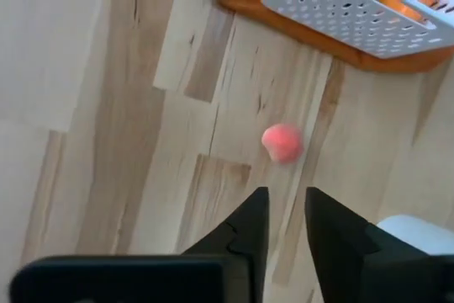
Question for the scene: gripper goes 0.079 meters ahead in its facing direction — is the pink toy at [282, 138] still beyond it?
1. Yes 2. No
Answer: 1
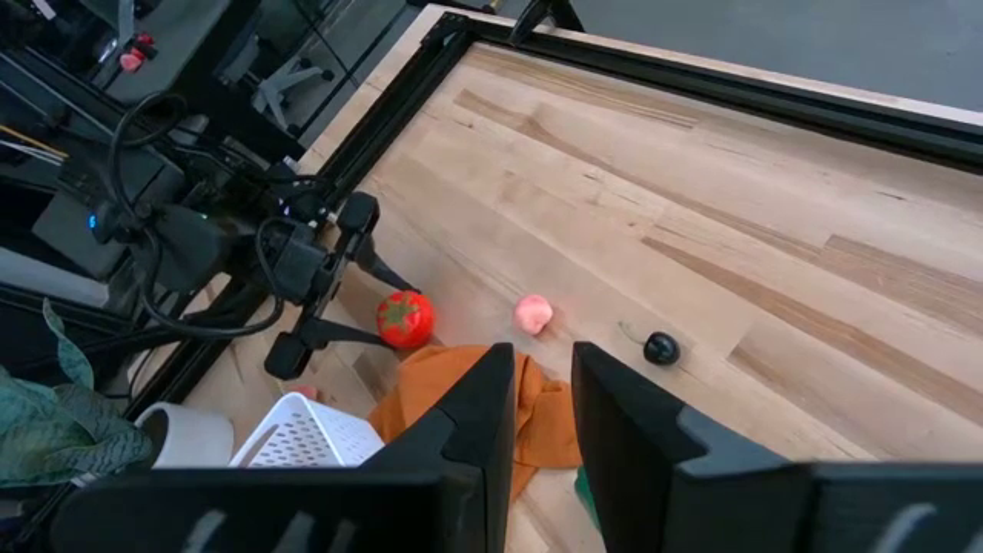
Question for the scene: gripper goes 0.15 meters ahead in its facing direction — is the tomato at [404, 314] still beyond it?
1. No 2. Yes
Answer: 2
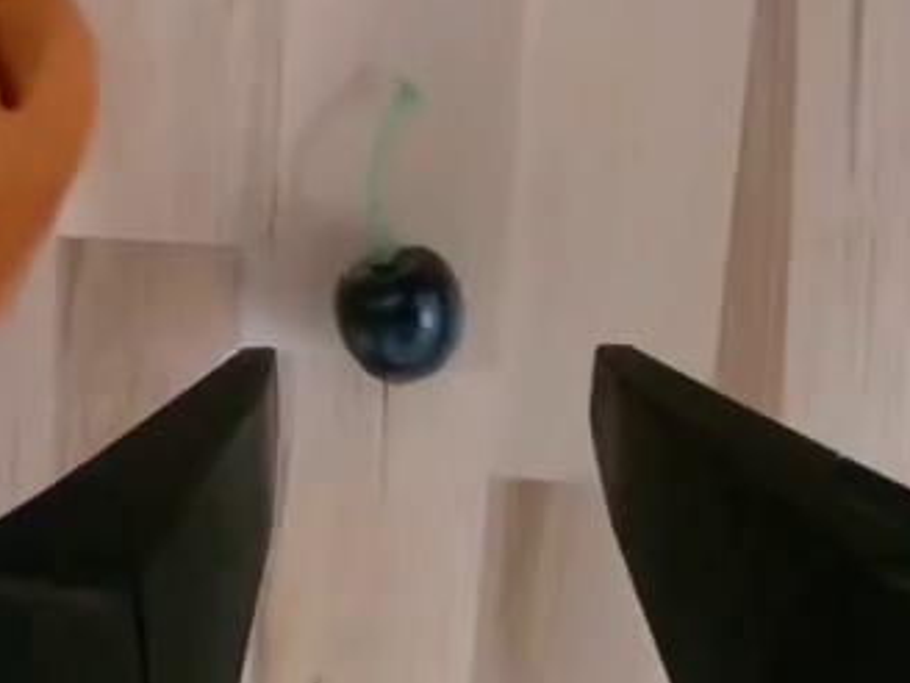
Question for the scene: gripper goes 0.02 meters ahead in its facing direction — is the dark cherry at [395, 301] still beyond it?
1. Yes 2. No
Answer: 1
